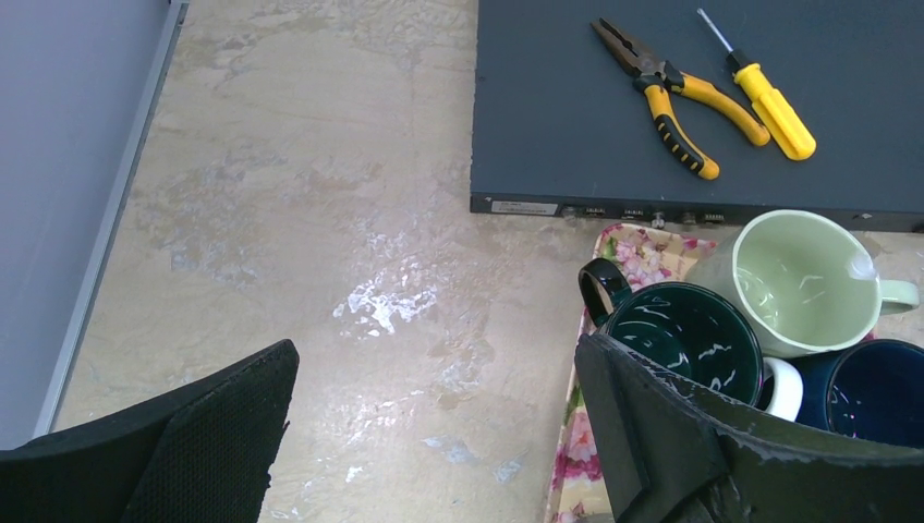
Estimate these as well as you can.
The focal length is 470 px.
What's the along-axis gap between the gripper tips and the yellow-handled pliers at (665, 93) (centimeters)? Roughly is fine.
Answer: 25 centimeters
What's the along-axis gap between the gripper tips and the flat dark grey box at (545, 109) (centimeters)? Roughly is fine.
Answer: 25 centimeters
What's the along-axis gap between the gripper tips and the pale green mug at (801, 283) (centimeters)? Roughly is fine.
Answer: 12 centimeters
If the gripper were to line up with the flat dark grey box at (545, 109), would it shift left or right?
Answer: Right
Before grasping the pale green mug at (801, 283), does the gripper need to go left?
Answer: No
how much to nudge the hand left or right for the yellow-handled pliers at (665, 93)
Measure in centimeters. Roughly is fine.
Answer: Right 16 centimeters
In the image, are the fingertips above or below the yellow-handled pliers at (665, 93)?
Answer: Below
